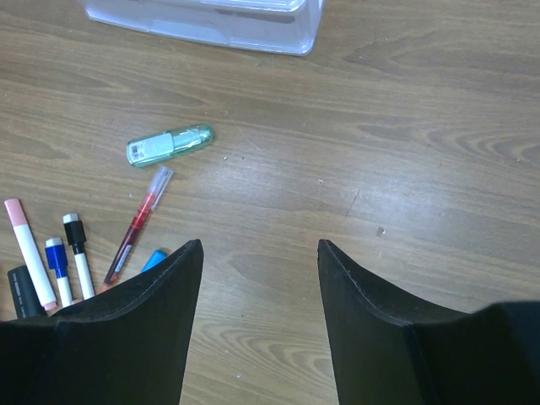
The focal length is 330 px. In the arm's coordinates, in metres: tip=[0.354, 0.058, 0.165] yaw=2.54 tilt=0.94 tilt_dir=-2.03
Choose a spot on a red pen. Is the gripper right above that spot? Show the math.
Red pen: at (164, 175)
Spot straight below the gripper: (297, 235)
Error right in the image ≈ -0.126 m
Error up in the image ≈ 0.058 m
Image right, in the arm's axes = (cos(yaw), sin(yaw)) = (cos(2.54), sin(2.54)) = (-0.824, 0.566)
Image up, in the arm's axes = (-sin(yaw), cos(yaw)) = (-0.566, -0.824)
Move = error right · image right + error up · image up = -0.126 · (-0.824, 0.566) + 0.058 · (-0.566, -0.824) = (0.071, -0.119) m
Goal = tip + move = (0.354, 0.058) + (0.071, -0.119) = (0.425, -0.061) m
Length of the move = √(0.071² + (-0.119)²) = 0.139 m
Lined up (within 0.02 m)? 0.139 ≥ 0.02, so no
